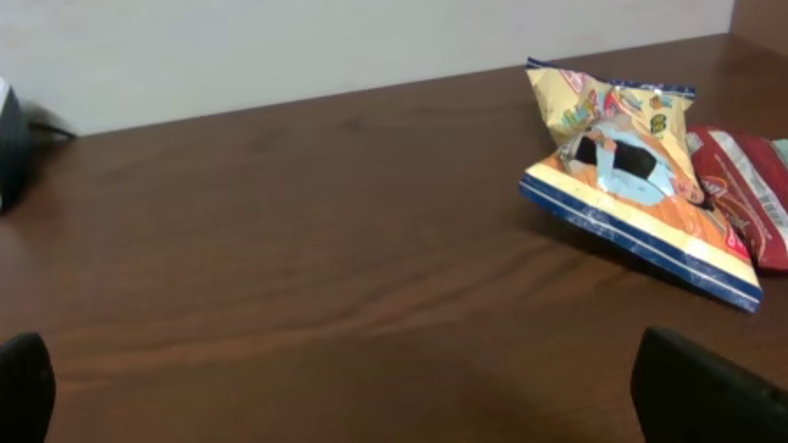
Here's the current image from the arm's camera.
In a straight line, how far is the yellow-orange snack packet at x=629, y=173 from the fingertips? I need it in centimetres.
29.8 centimeters.
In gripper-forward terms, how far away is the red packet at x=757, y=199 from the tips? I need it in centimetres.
24.3 centimeters.
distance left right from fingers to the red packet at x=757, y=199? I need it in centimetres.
Right 25.9 centimeters.
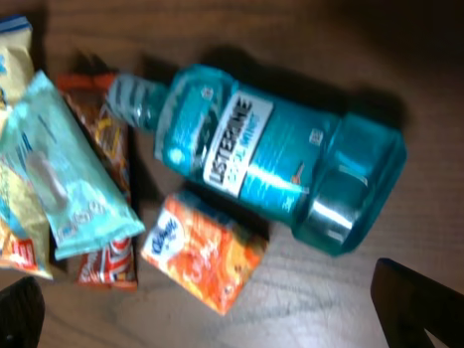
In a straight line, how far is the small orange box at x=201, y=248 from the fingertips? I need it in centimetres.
11.8 centimeters.
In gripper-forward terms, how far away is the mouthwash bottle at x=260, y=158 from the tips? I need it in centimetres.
9.3 centimeters.
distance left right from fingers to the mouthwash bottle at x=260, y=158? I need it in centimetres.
Right 3.4 centimeters.
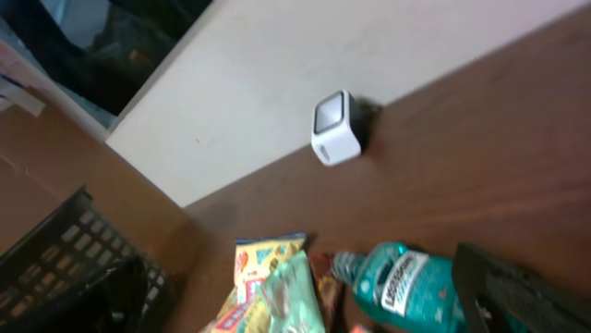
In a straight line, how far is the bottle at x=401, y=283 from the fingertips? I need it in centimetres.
19.6 centimeters.
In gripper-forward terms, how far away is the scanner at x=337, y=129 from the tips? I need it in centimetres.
42.2 centimeters.
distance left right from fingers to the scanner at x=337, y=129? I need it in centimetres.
Right 7.3 centimeters.
